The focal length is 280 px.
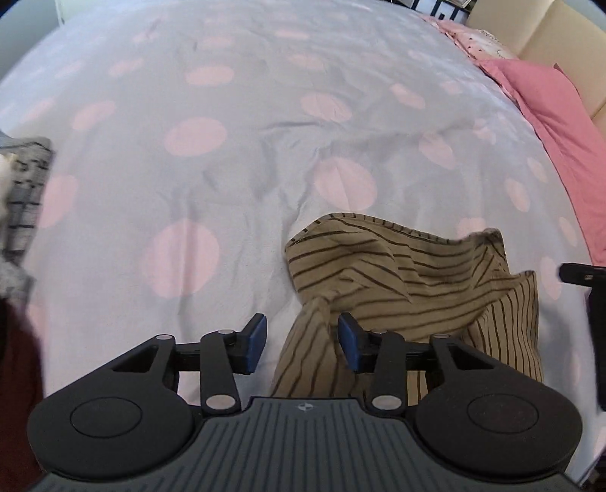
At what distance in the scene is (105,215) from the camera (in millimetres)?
218

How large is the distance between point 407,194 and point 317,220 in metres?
0.136

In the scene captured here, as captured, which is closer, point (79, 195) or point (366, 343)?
point (366, 343)

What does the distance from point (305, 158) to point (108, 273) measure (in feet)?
0.738

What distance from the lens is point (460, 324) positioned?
20.7 centimetres

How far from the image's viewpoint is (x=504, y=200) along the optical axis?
346mm

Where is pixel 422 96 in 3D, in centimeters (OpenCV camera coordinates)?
(21.1, -28.3, 42.2)

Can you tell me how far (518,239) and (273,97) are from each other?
39.1 cm

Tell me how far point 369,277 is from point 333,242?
1.52 inches

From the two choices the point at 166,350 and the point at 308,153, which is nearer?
the point at 166,350

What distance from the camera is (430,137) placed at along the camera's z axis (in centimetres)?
36.3

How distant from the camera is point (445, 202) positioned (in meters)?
0.308

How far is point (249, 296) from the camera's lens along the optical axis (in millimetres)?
216

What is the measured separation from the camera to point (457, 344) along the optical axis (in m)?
0.084

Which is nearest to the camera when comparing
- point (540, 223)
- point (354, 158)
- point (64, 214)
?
point (64, 214)

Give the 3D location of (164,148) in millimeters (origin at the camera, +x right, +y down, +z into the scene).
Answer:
(-152, -114, 263)

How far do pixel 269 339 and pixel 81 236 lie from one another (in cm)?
20.0

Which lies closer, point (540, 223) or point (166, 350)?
point (166, 350)

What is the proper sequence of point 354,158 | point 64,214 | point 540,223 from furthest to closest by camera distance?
point 540,223, point 354,158, point 64,214

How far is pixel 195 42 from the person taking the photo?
385 mm

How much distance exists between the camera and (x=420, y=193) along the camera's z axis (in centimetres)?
30.4

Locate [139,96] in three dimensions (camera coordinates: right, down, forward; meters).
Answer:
(-0.230, -0.218, 0.296)

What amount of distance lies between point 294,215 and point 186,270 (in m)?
0.107
